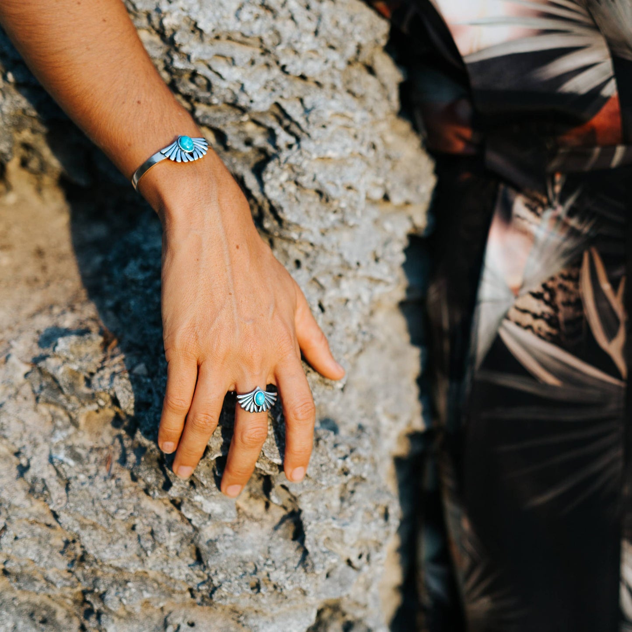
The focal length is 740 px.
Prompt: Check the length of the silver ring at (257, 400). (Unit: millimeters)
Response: I'd say 21 millimeters.

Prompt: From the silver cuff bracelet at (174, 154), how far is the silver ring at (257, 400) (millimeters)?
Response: Best guess: 153 millimeters.

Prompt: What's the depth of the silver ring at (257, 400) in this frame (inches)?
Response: 16.9 inches or so.

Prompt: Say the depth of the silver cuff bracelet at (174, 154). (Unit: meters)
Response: Roughly 0.438 meters.

